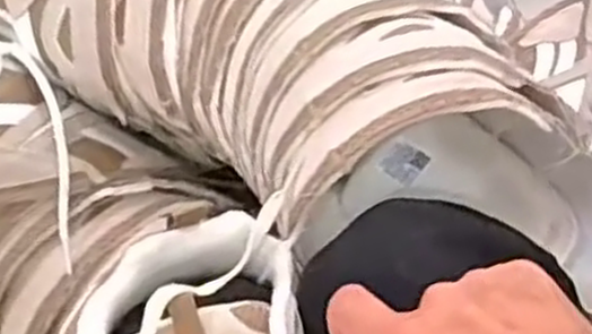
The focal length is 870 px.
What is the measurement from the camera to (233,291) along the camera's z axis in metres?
0.405

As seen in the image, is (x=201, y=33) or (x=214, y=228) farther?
(x=201, y=33)

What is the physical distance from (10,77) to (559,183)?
320mm

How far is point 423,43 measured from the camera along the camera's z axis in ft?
1.450

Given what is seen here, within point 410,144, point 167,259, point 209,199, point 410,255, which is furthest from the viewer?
point 209,199

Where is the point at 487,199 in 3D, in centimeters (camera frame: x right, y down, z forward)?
(11.1, 1.9, 49.7)

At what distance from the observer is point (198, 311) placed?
367 mm

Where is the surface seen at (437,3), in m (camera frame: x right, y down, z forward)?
(0.078, -0.089, 0.467)

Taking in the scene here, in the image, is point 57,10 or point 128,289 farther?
point 57,10

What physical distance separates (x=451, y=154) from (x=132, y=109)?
7.54 inches

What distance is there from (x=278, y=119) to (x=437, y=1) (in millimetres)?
108

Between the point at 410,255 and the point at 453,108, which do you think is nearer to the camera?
the point at 410,255

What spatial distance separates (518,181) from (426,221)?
0.128m

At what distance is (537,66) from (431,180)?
0.172m

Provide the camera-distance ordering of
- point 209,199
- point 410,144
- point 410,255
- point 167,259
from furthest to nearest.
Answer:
point 209,199, point 410,144, point 167,259, point 410,255

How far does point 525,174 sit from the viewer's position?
49.0 centimetres

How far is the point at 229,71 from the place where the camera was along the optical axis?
0.499 m

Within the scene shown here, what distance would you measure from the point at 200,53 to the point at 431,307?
0.256m

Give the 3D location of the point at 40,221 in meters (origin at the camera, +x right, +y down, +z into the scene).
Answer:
(-0.146, 0.031, 0.517)

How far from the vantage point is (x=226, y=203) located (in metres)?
0.562

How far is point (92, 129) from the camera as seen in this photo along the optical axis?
0.535m

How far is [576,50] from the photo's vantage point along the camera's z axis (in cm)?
63.3

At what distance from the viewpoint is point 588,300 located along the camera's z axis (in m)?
0.502
